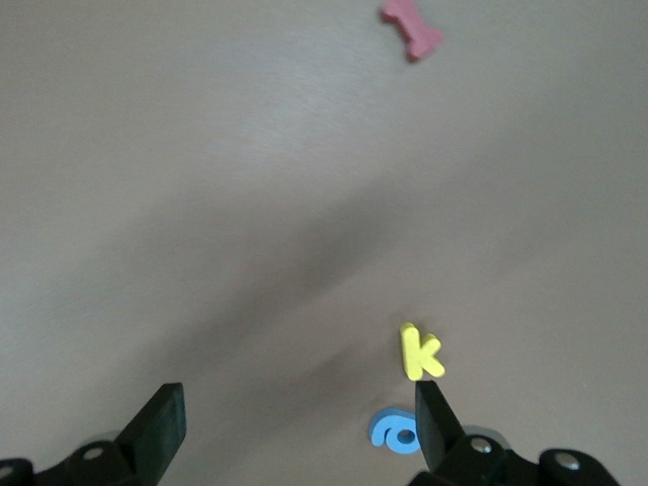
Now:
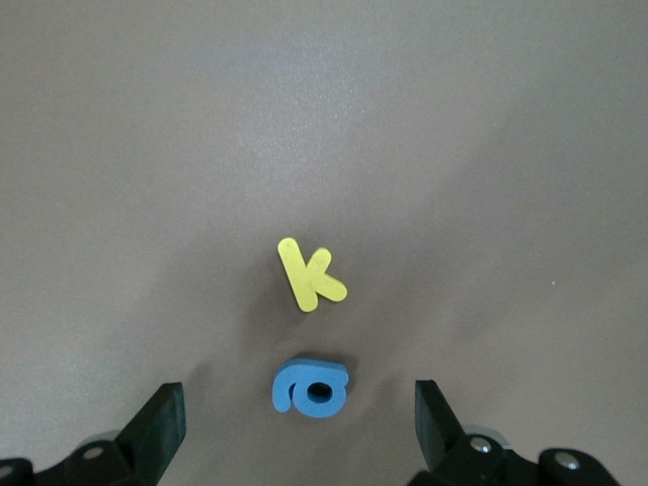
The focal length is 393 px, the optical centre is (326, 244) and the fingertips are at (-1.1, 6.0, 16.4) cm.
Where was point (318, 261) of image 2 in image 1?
[430, 347]
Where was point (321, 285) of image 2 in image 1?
[427, 363]
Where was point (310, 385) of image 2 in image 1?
[400, 431]
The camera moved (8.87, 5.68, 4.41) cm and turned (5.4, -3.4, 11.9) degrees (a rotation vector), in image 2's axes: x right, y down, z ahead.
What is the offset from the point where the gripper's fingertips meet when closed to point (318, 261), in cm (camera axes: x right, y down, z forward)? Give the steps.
In image 1: (430, 347)
Lens distortion: small
With the camera's turn undone = (430, 347) rotated by (-5.4, 3.4, -11.9) degrees = (483, 362)
Parallax in x = 483 - 318 = 165 px
Pixels from centre = 483 - 326 = 157 px
Depth = (focal length * move right - pixels from centre * move ahead) / parallax = (393 * 8.87 - 157 * 4.41) / 165 = (3485.91 - 692.37) / 165 = 2793.54 / 165 = 16.9 cm
Right of the camera = (x - centre x) * depth / focal length = (318 - 326) * 16.9 / 393 = -0.3 cm
Down from the camera = (y - centre y) * depth / focal length = (261 - 244) * 16.9 / 393 = 0.7 cm
From the fingertips = (right, down, depth) - fingertips = (-0.3, 0.7, 16.9) - (-1.1, 6.0, 16.4) = (0.8, -5.3, 0.5) cm
If I closed now, would that point be between the fingertips? no
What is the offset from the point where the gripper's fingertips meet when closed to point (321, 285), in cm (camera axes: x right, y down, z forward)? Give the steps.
In image 1: (427, 363)
Lens distortion: small
With the camera's turn undone = (427, 363) rotated by (-5.4, 3.4, -11.9) degrees = (483, 380)
Parallax in x = 483 - 321 = 162 px
Pixels from centre = 483 - 326 = 157 px
Depth = (focal length * move right - pixels from centre * move ahead) / parallax = (393 * 8.87 - 157 * 4.41) / 162 = (3485.91 - 692.37) / 162 = 2793.54 / 162 = 17.2 cm
Right of the camera = (x - centre x) * depth / focal length = (321 - 326) * 17.2 / 393 = -0.2 cm
Down from the camera = (y - centre y) * depth / focal length = (285 - 244) * 17.2 / 393 = 1.8 cm
From the fingertips = (right, down, depth) - fingertips = (-0.2, 1.8, 17.2) - (-1.1, 6.0, 16.4) = (0.9, -4.2, 0.8) cm
If I closed now, would that point be between the fingertips? no
